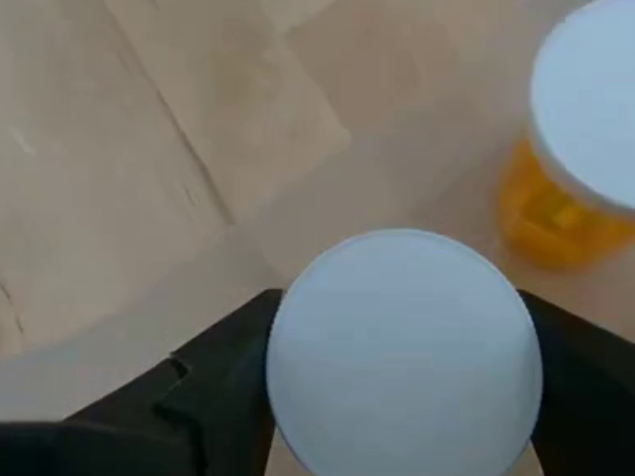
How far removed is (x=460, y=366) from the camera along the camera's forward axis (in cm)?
8.6

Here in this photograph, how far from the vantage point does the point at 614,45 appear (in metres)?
0.097

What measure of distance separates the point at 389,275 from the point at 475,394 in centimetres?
2.4

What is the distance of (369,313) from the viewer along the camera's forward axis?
0.091 metres

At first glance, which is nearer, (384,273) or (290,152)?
(384,273)

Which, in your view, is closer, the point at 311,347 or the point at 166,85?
the point at 311,347

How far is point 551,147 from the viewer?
96 millimetres

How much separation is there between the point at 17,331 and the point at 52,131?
0.071m

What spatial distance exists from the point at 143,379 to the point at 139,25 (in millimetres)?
170

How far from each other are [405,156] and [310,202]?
0.114 ft

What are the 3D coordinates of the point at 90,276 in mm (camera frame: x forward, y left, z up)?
(183, 75, -13)

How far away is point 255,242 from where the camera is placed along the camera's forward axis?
0.175 meters

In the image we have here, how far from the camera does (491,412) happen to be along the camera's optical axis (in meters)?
0.084

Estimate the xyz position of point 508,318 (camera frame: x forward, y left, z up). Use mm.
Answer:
(87, -32, -13)

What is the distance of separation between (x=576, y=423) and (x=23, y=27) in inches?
9.06

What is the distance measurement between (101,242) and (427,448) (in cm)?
13.9

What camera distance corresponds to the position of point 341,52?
18.5 centimetres

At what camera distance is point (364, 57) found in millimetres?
183

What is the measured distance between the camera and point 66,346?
0.587 ft

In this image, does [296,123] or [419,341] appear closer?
[419,341]

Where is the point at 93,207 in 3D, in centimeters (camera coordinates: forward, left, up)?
(18.9, 7.7, 1.1)
